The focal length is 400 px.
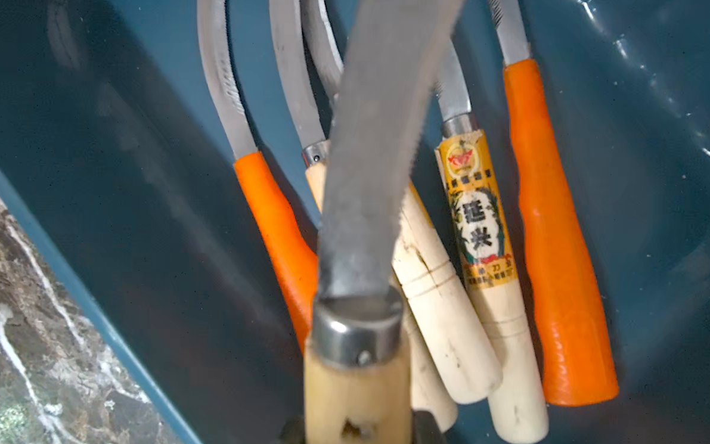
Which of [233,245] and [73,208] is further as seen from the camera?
[233,245]

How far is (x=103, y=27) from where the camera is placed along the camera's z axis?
0.710 ft

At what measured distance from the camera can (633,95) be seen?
0.585 feet

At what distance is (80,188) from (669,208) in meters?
0.261

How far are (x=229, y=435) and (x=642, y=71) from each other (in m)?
0.224

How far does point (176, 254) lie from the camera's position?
0.193 meters

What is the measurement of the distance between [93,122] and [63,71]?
1.26 inches

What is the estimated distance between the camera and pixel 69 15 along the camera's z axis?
213mm

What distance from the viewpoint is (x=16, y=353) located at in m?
0.240

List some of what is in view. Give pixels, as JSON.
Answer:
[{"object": "wood-handled sickle", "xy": [383, 101]}]

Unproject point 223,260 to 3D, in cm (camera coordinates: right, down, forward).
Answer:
(-6.6, 1.8, 20.4)

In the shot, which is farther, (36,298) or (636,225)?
(36,298)

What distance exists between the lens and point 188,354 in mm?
164

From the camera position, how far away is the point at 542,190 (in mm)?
175

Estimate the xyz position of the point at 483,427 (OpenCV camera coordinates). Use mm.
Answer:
(62, 91, 194)

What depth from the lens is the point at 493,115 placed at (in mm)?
188

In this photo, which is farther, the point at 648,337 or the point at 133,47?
the point at 133,47

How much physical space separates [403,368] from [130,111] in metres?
0.207
